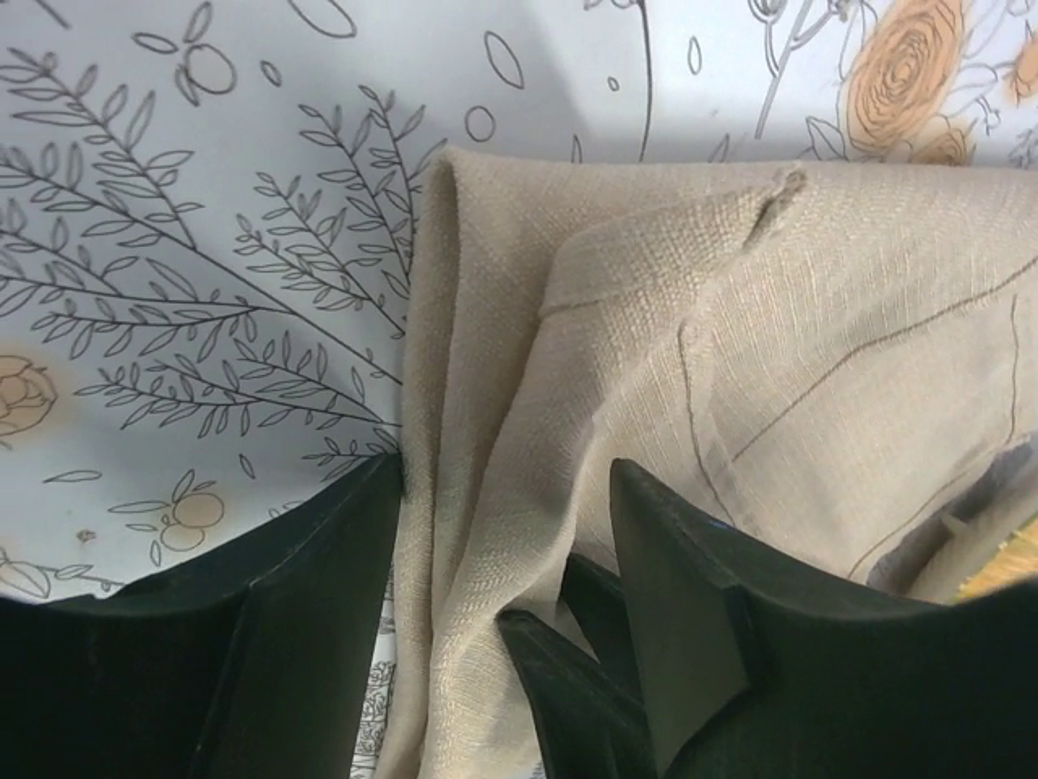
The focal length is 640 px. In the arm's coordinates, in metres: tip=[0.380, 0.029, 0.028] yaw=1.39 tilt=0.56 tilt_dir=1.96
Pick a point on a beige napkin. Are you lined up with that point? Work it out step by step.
Beige napkin: pixel (802, 340)
Where the gripper would land: (500, 472)
Offset right in the image ≈ 0.092 m
Offset up in the image ≈ 0.013 m
Image right, in the arm's axes = (cos(yaw), sin(yaw)) = (cos(1.39), sin(1.39)) = (0.180, 0.984)
Image up, in the arm's axes = (-sin(yaw), cos(yaw)) = (-0.984, 0.180)
Move = offset right × image right + offset up × image up = 0.092 × (0.180, 0.984) + 0.013 × (-0.984, 0.180) = (0.004, 0.093) m
Target = tip + move = (0.380, 0.029) + (0.004, 0.093) = (0.384, 0.122) m
Length of the move = √(0.004² + 0.093²) = 0.093 m
Lined up (within 0.02 m)? 0.093 ≥ 0.02, so no
